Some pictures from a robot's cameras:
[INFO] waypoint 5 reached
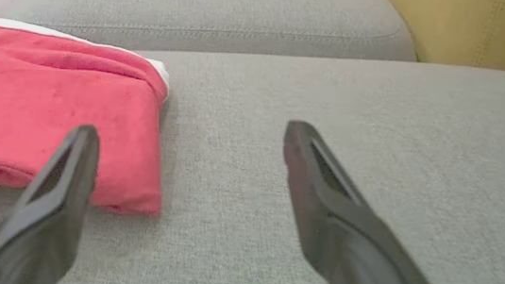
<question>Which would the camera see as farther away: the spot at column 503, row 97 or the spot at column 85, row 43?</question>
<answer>The spot at column 503, row 97</answer>
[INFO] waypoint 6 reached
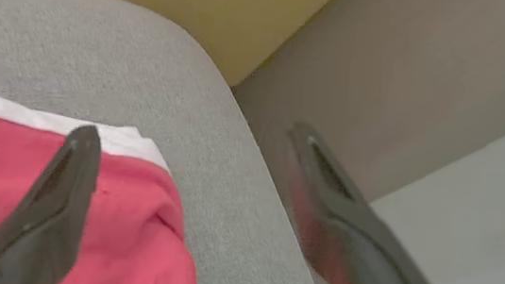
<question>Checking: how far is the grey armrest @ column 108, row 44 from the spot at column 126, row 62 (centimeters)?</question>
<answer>1.7cm</answer>
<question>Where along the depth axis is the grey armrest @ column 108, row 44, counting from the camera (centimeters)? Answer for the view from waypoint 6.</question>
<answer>29.7cm</answer>
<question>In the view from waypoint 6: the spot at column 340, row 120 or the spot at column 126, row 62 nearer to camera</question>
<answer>The spot at column 126, row 62</answer>
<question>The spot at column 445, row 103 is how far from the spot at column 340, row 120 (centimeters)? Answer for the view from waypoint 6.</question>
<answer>12.9cm</answer>
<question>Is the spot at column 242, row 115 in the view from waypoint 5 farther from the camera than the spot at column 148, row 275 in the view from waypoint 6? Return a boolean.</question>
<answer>True</answer>
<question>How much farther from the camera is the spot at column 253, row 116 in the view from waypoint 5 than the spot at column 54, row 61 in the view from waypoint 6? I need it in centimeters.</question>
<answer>7.5cm</answer>
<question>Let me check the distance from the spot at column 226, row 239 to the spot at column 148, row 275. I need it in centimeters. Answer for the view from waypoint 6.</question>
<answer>6.0cm</answer>
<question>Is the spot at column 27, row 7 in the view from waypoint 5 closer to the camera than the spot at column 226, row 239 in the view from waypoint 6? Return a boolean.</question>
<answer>False</answer>
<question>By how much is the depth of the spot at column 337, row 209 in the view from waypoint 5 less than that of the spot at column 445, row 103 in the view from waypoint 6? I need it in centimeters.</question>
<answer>41.3cm</answer>
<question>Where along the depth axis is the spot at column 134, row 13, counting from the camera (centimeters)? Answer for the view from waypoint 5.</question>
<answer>56.9cm</answer>
